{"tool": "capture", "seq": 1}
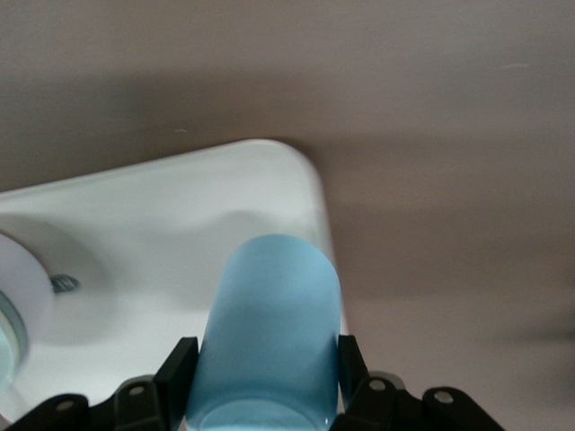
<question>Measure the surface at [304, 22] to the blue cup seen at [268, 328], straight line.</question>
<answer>6.4 inches</answer>
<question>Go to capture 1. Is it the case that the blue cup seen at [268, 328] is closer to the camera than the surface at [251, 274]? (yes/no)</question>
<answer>yes</answer>
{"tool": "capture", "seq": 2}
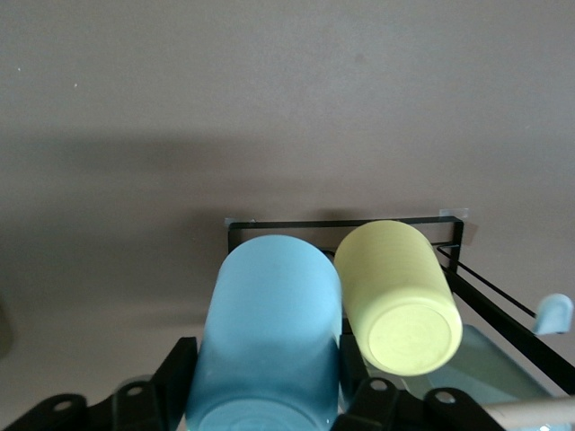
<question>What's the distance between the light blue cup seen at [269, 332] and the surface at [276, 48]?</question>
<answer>9.4 inches</answer>
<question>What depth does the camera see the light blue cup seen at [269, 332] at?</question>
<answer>4.9 inches</answer>
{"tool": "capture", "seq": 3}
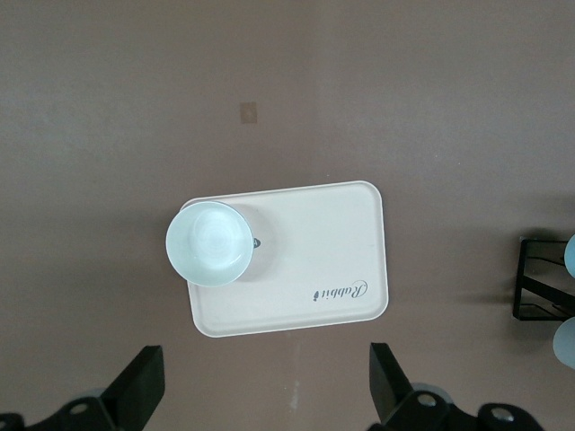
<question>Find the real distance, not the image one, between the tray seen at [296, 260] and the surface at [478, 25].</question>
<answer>17.0 inches</answer>
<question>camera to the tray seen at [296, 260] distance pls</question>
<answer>21.1 inches</answer>
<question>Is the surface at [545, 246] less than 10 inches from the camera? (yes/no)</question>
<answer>no</answer>
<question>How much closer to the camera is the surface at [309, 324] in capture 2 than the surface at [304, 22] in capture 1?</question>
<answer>2.3 inches</answer>
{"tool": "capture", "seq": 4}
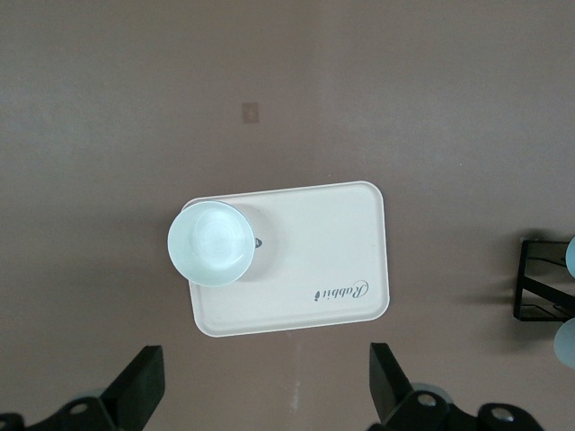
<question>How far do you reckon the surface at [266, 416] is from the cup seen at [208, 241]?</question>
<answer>12.2 inches</answer>
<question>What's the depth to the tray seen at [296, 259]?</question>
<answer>21.1 inches</answer>
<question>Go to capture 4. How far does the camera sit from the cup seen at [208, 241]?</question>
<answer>20.3 inches</answer>
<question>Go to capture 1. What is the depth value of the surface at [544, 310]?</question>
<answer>11.0 inches</answer>
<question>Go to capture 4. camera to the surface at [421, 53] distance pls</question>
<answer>19.7 inches</answer>
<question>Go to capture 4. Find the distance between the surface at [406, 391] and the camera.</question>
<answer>4.5 inches</answer>
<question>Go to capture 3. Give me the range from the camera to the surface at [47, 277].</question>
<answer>21.0 inches</answer>
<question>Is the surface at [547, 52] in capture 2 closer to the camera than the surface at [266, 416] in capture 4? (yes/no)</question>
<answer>yes</answer>
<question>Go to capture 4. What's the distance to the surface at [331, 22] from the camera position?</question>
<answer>19.4 inches</answer>
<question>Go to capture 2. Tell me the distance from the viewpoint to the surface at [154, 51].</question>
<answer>10.6 inches</answer>
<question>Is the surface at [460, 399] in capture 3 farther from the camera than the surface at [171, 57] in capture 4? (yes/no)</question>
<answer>yes</answer>
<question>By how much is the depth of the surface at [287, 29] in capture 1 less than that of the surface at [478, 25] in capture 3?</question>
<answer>12.0 inches</answer>
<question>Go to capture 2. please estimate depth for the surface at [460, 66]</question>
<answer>12.0 inches</answer>
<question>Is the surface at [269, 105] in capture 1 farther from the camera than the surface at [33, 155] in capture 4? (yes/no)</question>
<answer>no</answer>
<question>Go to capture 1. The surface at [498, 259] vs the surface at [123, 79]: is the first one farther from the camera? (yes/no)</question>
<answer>yes</answer>
